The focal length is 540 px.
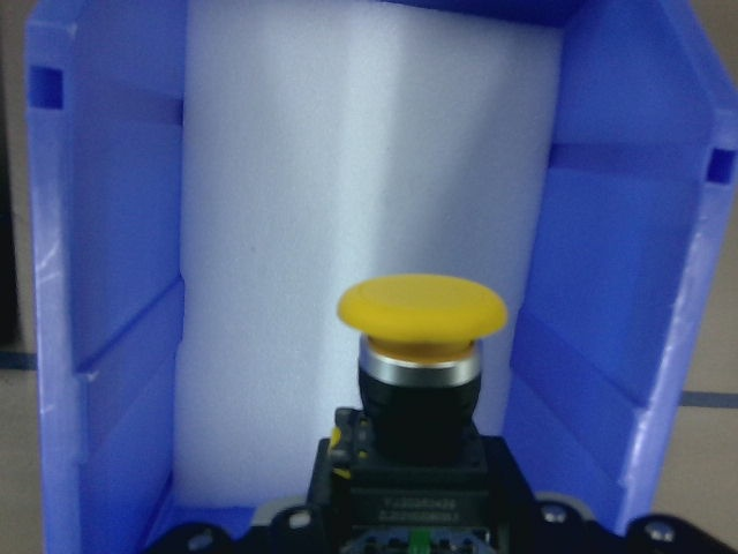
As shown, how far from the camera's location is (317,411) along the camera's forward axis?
0.293 metres

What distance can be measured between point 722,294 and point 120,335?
1.062 feet

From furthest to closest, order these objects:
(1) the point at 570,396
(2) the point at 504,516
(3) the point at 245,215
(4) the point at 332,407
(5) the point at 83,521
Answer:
(4) the point at 332,407 → (3) the point at 245,215 → (1) the point at 570,396 → (5) the point at 83,521 → (2) the point at 504,516

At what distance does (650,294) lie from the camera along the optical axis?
0.192 m

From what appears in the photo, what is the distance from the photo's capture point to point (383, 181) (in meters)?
0.270

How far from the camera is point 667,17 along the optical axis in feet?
0.618

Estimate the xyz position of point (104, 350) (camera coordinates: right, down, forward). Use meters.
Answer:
(-0.092, 0.025, 0.185)

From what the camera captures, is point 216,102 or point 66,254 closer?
point 66,254

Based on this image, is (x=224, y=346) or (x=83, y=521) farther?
(x=224, y=346)

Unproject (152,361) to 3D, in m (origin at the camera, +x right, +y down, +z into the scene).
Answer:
(-0.096, 0.037, 0.236)

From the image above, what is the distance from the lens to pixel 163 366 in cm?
25.4

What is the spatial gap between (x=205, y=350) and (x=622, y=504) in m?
0.204

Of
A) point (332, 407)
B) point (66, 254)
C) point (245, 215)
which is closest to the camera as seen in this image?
point (66, 254)

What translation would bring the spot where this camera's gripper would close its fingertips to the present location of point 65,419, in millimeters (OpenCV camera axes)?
(-106, -14, 5)

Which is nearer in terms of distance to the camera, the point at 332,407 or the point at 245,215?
the point at 245,215

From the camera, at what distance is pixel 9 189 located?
0.905 ft

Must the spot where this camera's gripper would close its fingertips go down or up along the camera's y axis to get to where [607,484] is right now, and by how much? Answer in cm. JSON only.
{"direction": "down", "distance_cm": 2.4}

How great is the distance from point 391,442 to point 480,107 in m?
0.189

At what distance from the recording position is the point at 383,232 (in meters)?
0.276

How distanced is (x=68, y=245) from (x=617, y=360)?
0.196m

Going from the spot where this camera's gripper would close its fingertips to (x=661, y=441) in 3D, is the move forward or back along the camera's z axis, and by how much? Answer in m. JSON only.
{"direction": "forward", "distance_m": 0.034}

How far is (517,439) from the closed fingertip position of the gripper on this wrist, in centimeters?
14.7

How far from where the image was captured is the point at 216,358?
0.930 feet

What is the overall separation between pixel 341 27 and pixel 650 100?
0.141 m

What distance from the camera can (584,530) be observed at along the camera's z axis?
10.9cm

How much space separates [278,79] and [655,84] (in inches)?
6.37

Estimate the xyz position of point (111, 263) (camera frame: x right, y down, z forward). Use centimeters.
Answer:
(-9.0, -0.5, 18.5)
